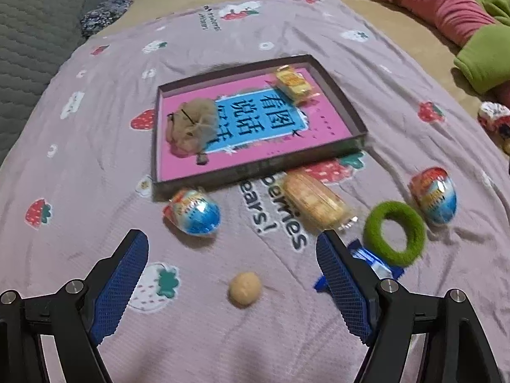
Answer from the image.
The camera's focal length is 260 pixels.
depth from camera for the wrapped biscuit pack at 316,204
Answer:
about 27.4 cm
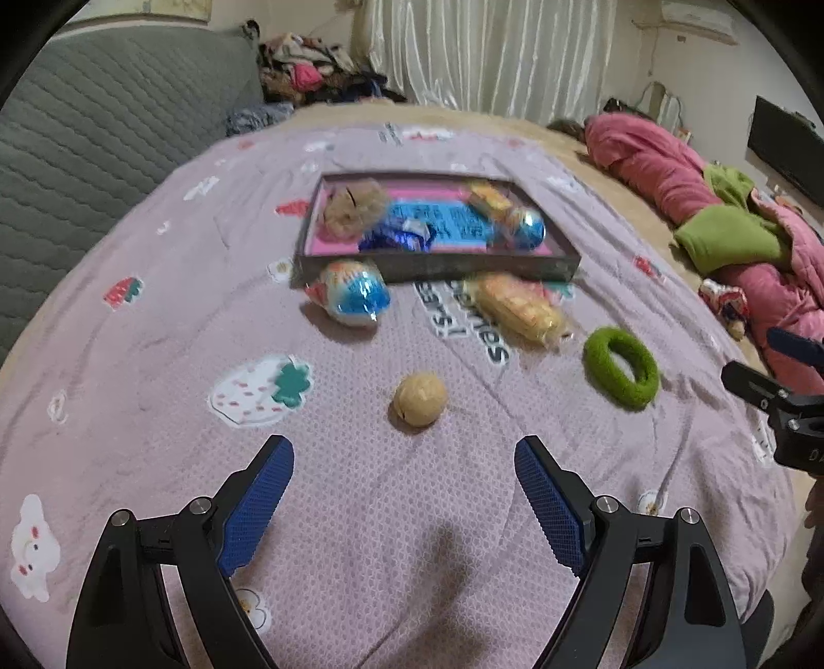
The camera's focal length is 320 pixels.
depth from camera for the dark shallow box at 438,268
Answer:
about 30.4 cm
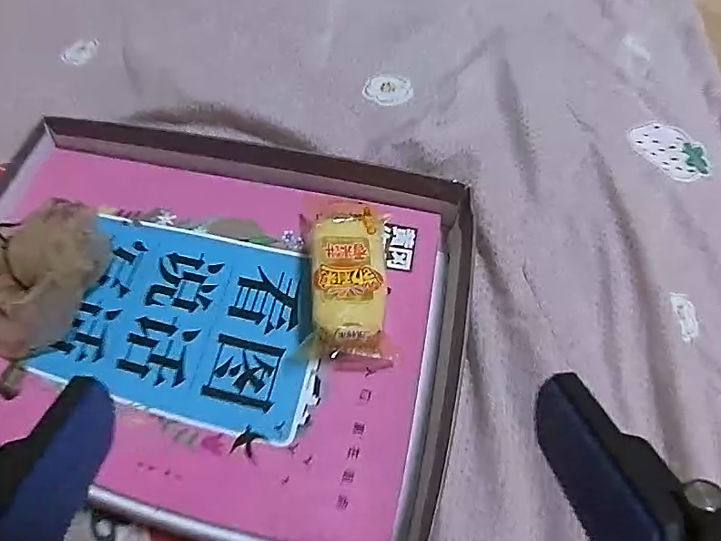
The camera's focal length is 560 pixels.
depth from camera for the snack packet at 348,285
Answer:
about 29.6 cm
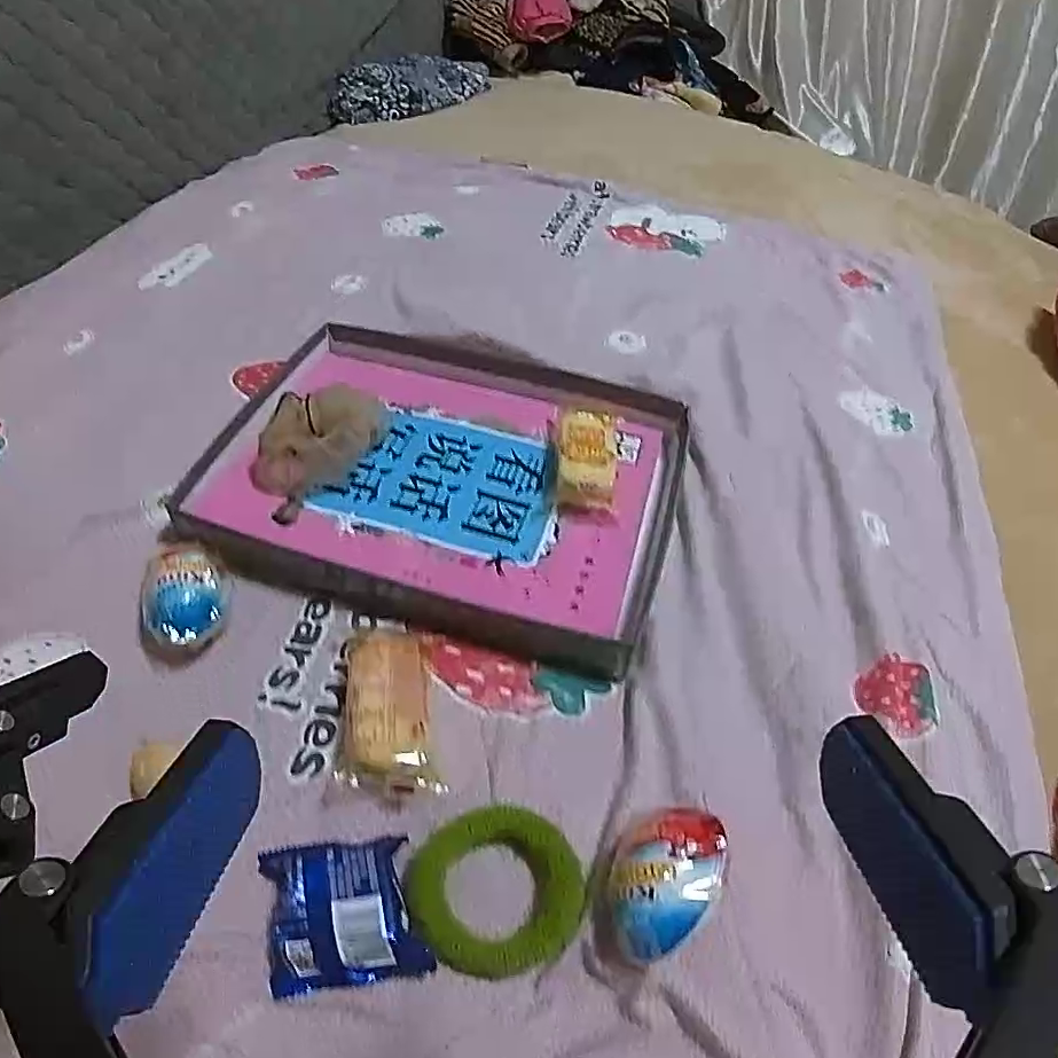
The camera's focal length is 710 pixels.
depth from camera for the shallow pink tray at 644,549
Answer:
about 45.4 cm
